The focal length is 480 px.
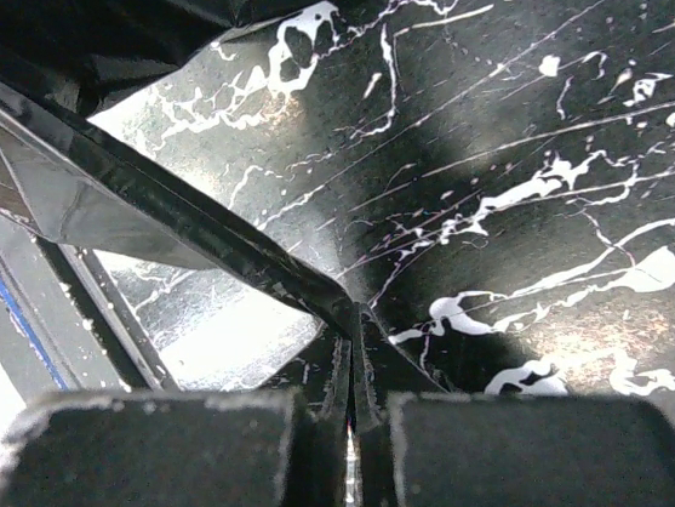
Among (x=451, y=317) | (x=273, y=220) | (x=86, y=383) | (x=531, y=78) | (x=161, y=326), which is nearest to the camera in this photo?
(x=531, y=78)

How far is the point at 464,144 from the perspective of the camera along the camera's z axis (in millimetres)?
177

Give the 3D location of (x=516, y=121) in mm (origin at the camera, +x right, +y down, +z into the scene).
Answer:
(64, -47, 166)

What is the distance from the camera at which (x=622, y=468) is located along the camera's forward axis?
3.0 cm

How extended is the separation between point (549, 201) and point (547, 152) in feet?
0.059

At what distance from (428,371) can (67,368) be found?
26.3 centimetres

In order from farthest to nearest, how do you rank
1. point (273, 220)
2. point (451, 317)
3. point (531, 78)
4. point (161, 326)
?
point (161, 326) → point (273, 220) → point (451, 317) → point (531, 78)

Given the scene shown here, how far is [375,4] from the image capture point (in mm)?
177

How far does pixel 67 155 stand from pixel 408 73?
0.127 metres

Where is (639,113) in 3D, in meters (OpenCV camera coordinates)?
(0.099, -0.046, 0.149)

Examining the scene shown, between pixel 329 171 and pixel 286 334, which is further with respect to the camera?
pixel 286 334

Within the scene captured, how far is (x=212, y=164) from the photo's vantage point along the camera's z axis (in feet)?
0.760

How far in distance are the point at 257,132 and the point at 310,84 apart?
3.5 centimetres

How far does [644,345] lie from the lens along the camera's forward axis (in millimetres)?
169

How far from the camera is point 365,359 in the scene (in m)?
0.096

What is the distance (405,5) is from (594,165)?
0.089 m

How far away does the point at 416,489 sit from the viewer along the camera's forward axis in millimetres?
31

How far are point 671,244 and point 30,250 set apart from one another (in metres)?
0.352

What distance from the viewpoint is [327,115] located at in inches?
7.79

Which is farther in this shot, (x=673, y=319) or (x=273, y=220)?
(x=273, y=220)

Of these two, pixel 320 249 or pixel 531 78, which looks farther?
pixel 320 249

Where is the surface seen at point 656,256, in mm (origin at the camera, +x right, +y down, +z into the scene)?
(111, 1, 159)

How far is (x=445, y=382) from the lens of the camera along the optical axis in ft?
0.689
